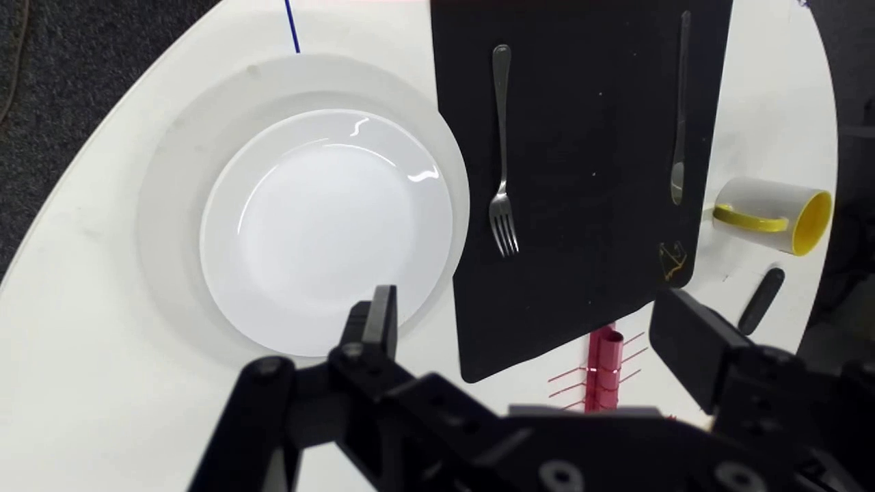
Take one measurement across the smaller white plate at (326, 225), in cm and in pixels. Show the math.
True span ≈ 19.0 cm
Opposite edges: (205, 280), (443, 177)
Span in pixels = √((443 - 205)² + (280 - 177)²) = 259 px
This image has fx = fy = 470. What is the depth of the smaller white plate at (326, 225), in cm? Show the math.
Depth = focal length · true span / span in pixels = 470 · 19.0 / 259 = 34.5 cm
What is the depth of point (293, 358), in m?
0.374
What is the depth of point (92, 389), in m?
0.320
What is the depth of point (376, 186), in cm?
36.4
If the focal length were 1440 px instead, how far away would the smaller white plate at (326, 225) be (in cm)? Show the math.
Depth = focal length · true span / span in pixels = 1440 · 19.0 / 259 = 105.6 cm
